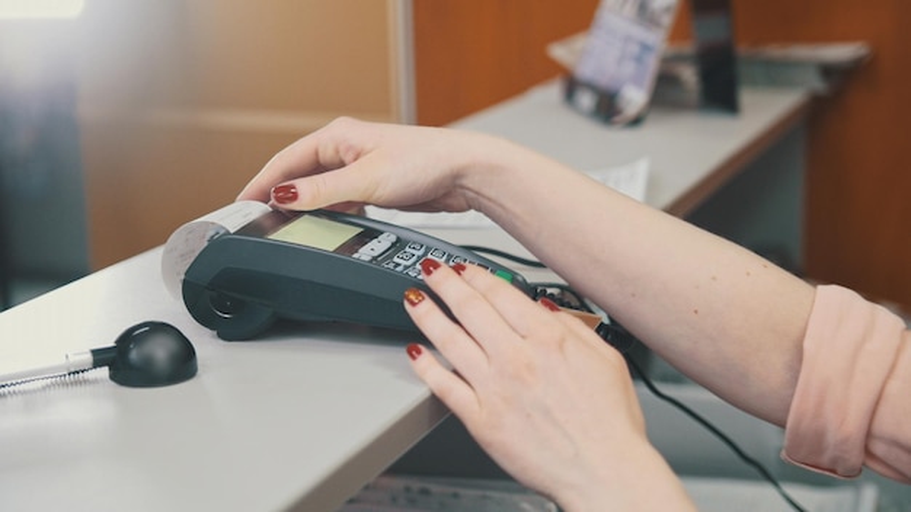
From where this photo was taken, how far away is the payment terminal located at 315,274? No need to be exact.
900 mm.
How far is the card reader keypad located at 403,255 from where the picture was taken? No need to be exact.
915 mm.
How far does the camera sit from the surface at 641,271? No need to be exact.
985 mm.
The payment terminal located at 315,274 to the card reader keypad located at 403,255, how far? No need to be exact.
51 mm.
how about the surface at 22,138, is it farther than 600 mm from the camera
Yes.
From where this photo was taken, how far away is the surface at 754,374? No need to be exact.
989 mm.
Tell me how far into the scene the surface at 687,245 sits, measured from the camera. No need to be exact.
992 mm.
